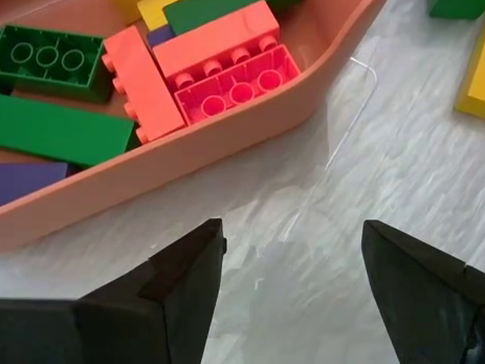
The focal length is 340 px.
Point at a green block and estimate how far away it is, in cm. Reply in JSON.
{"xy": [75, 136], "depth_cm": 18.1}
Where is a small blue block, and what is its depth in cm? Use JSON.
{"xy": [161, 34], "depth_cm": 18.3}
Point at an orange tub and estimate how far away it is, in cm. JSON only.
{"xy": [325, 26], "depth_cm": 18.7}
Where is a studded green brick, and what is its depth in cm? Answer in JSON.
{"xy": [457, 2], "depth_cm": 19.3}
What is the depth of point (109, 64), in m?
0.175
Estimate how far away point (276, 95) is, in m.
0.116
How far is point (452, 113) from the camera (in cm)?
19.1
